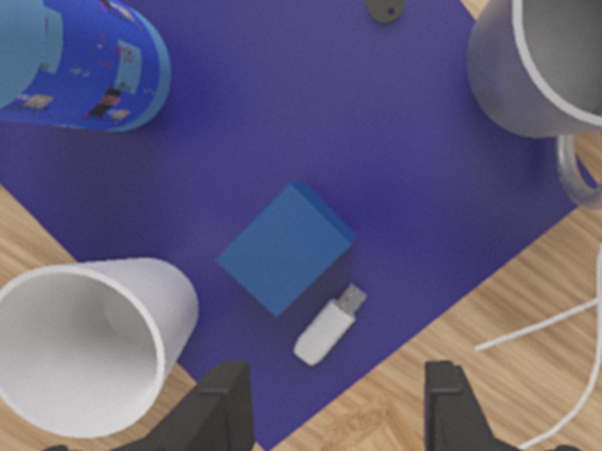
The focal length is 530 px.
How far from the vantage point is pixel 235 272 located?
0.284m

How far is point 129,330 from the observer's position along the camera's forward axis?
1.118ft

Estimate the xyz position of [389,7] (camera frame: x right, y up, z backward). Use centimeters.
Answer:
(4.9, 11.8, -29.4)

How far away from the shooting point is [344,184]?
0.313 meters

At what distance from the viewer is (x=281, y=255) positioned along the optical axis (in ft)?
0.915

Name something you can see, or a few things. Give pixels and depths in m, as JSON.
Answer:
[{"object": "cup", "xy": [87, 342], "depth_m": 0.321}, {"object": "block", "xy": [286, 247], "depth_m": 0.278}, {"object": "plug", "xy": [328, 326], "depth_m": 0.313}]

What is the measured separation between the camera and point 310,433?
1.106 feet

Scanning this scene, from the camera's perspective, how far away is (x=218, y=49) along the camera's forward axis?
315 mm

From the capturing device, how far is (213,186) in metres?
0.325

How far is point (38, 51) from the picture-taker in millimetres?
208

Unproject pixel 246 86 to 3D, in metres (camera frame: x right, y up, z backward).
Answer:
(-0.029, 0.077, -0.315)
